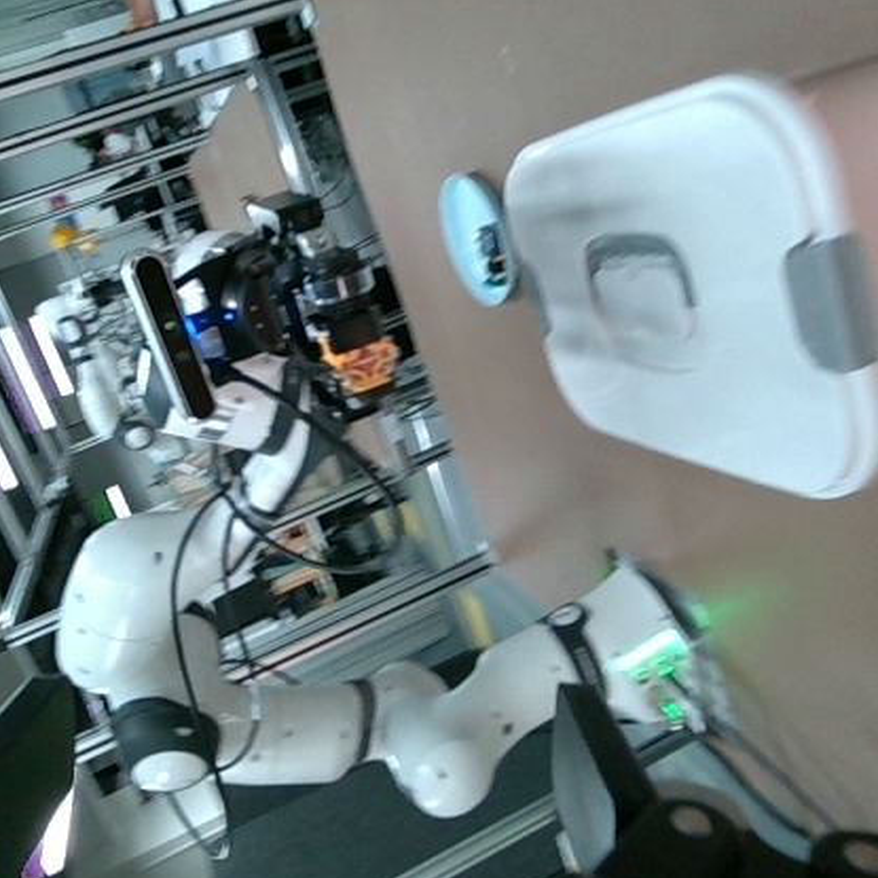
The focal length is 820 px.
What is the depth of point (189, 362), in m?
0.47
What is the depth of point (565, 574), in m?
1.34
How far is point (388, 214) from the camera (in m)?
1.48
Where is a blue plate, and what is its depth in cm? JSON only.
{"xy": [481, 252], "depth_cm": 108.7}
